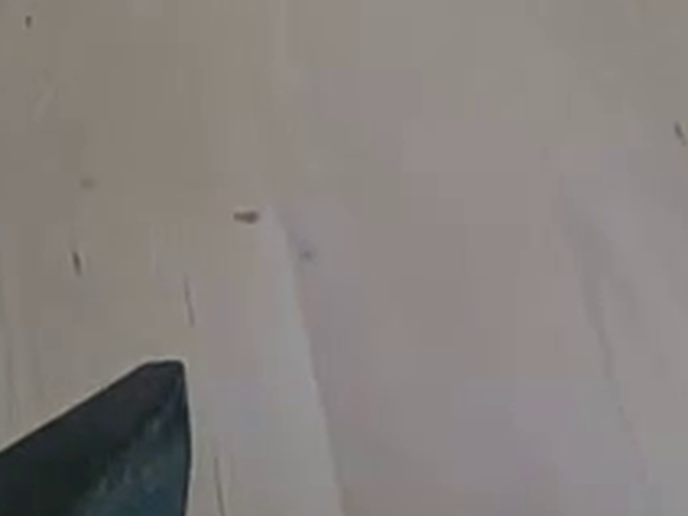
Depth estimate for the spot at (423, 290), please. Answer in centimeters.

17.3

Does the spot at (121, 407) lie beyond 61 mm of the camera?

Yes.

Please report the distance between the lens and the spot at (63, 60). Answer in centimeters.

18.6

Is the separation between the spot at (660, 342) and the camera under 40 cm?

Yes.

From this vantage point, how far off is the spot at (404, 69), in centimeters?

18.7

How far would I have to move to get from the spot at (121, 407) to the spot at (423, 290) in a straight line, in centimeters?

8.5

